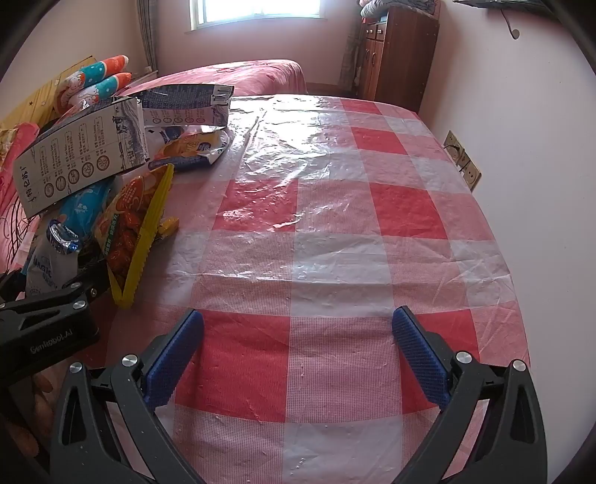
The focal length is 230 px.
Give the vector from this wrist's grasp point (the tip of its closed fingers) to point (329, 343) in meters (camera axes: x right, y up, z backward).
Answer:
(0.014, -0.011, 0.023)

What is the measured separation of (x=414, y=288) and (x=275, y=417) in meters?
0.104

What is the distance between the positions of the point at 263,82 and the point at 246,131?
0.747 metres

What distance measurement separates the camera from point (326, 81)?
1911 mm

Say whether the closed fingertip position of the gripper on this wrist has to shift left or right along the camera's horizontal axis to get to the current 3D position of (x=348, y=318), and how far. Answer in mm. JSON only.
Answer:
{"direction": "right", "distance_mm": 24}

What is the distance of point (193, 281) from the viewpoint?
0.125m

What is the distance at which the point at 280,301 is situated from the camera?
12.0 cm

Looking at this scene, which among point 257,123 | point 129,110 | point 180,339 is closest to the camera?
point 180,339

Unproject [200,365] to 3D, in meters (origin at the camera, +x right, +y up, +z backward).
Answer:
(-0.050, -0.060, -0.097)

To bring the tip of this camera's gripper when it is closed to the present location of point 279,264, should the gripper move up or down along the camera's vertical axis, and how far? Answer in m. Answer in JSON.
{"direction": "up", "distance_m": 0.026}

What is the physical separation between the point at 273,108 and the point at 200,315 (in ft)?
0.924

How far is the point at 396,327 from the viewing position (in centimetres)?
10.5

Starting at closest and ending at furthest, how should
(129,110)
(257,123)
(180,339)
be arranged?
(180,339) → (129,110) → (257,123)

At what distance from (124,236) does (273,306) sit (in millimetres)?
90

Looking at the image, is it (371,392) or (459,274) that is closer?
(371,392)

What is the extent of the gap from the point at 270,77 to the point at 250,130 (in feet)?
2.719

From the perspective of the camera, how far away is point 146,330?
0.344 ft

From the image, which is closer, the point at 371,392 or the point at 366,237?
the point at 371,392

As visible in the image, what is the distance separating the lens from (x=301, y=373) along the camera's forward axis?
98mm

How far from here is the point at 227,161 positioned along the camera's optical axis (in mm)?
196

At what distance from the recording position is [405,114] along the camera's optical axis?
28.5 centimetres

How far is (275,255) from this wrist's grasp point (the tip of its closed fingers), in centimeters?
3.6

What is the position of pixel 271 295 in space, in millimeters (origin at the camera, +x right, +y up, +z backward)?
(-16, -26, -122)

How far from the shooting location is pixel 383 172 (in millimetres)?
188

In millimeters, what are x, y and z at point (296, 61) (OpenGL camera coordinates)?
(-35, 1867, -1767)

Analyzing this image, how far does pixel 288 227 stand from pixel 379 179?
0.303 ft
